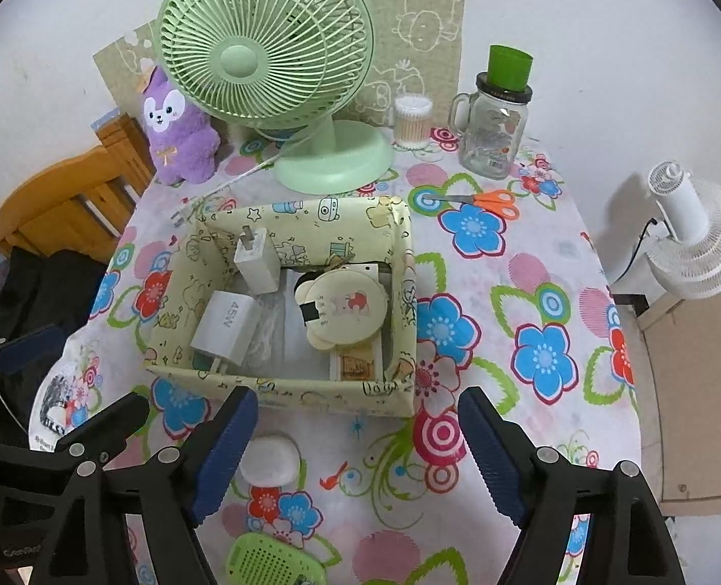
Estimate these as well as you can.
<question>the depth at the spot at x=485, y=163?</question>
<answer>37.4 centimetres</answer>
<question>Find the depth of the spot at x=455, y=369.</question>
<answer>27.2 centimetres</answer>
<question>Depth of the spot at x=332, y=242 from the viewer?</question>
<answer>28.3 centimetres</answer>
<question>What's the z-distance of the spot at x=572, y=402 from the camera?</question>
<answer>24.2 centimetres</answer>
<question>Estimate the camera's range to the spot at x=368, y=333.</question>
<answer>25.5 centimetres</answer>
